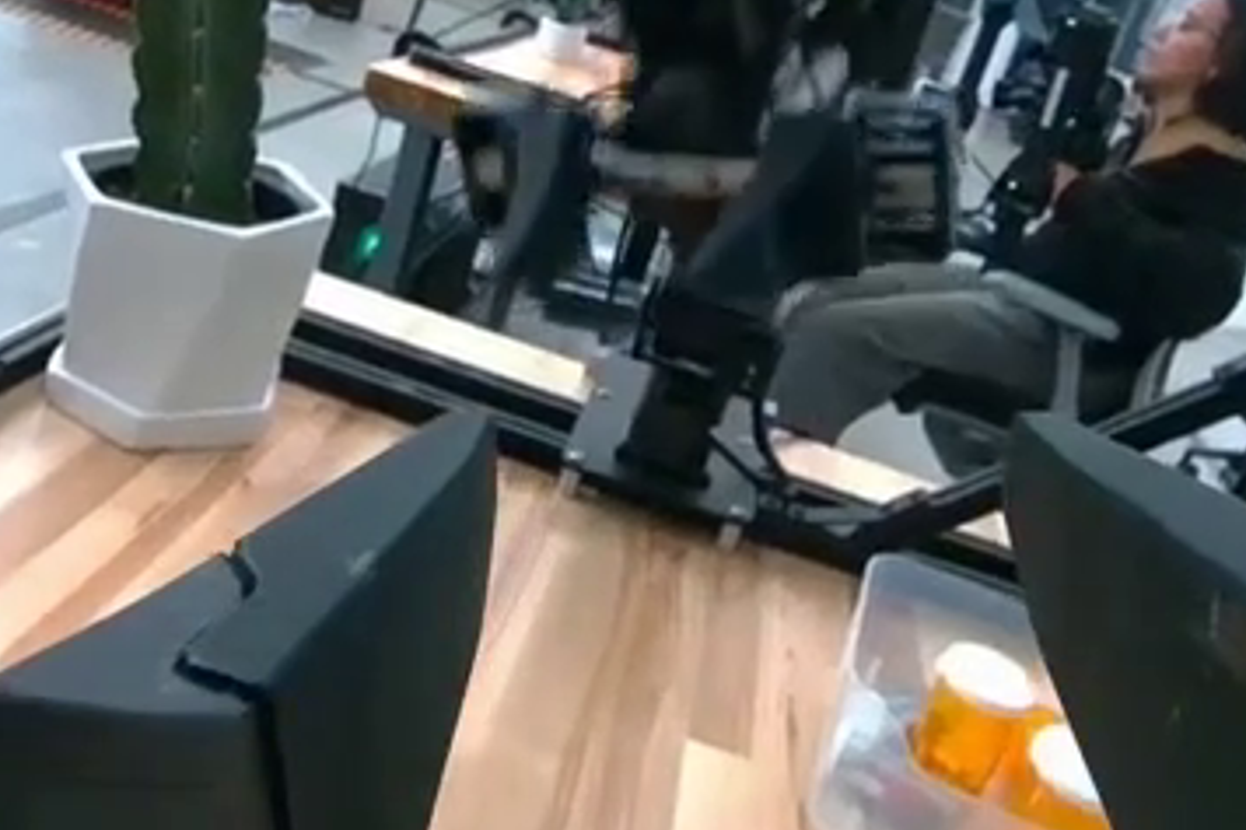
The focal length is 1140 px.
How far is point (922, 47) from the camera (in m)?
0.430
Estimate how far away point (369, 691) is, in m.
0.071
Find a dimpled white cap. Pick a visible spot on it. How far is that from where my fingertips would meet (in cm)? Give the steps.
Where the fingertips would meet: at (773, 469), depth ≈ 11.0 cm
Dimpled white cap: at (985, 677), depth ≈ 53.4 cm
Ahead = object depth − fingertip depth = 53.4 − 11.0 = 42.4 cm
Right of the fingertips ≈ 14.0 cm
Down from the fingertips ≈ 17.3 cm
Distance = √(ahead² + right² + down²) = √(42.4² + 14.0² + 17.3²) = 47.9 cm
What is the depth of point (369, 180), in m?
2.357
